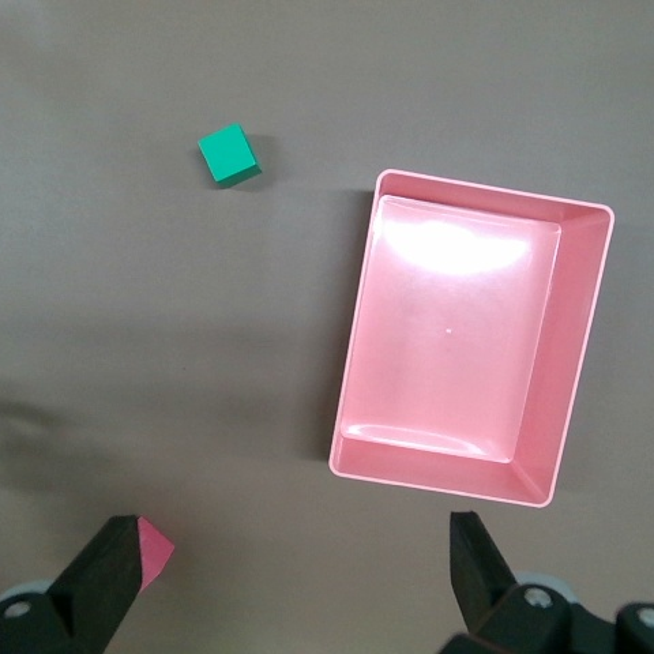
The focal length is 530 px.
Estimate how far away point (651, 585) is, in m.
0.68
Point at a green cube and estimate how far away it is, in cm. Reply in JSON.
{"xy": [232, 160], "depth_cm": 56.9}
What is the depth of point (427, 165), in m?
0.61
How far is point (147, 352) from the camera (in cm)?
65.2
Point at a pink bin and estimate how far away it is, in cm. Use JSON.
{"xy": [480, 278], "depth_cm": 62.9}
